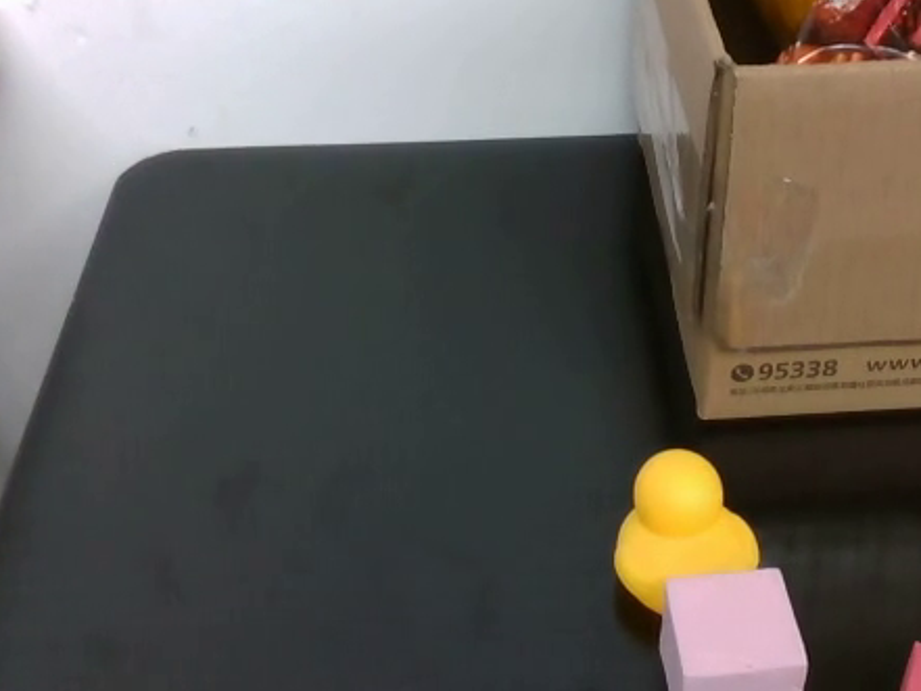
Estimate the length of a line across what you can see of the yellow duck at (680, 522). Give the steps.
Real span ≈ 4.0 cm
Endpoints: (614, 554), (722, 503)
Span in the image = √((722 - 614)² + (554 - 503)²) = 119 px
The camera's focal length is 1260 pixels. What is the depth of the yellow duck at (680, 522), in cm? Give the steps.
Distance = focal length · real span / span in the image = 1260 · 4.0 / 119 = 42.4 cm
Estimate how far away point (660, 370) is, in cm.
50.4
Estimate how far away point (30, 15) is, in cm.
58.2
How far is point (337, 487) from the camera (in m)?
0.457
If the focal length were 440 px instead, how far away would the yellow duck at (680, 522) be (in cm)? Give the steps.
Distance = focal length · real span / span in the image = 440 · 4.0 / 119 = 14.8 cm
